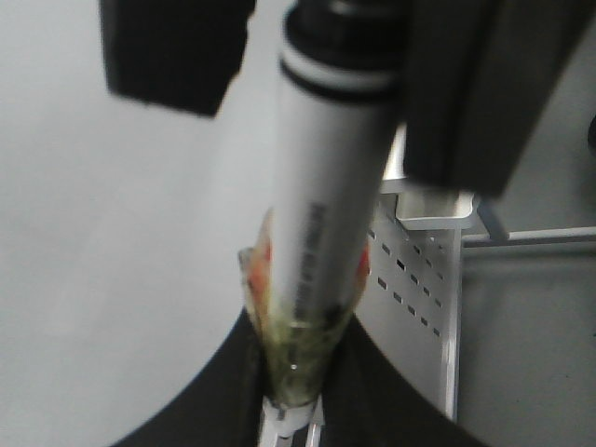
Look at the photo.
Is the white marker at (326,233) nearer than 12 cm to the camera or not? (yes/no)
Yes.
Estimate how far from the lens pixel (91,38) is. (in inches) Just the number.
8.9
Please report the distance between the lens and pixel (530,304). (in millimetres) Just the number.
963
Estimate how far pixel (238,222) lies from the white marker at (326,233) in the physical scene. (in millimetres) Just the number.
239
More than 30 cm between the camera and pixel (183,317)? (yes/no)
No.
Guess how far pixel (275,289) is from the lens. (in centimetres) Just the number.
8.1
